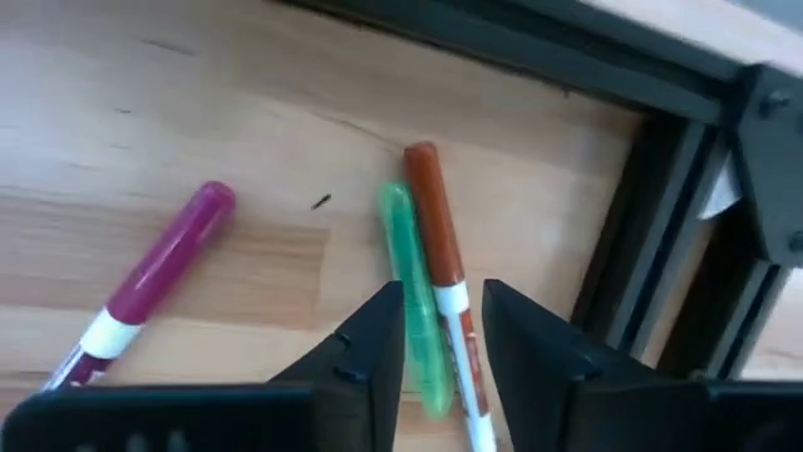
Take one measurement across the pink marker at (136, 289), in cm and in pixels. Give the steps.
Real span ≈ 1.1 cm
Opposite edges: (124, 280), (157, 305)
Span in pixels = √((157 - 124)² + (305 - 280)²) = 41 px
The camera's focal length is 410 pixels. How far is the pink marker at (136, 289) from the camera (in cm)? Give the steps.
Depth = focal length · real span / span in pixels = 410 · 1.1 / 41 = 11.0 cm
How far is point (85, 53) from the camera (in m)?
0.102
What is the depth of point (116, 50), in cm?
10.3
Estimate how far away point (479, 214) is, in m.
0.145
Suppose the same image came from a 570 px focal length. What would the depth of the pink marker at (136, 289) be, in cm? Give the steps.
Depth = focal length · real span / span in pixels = 570 · 1.1 / 41 = 15.3 cm
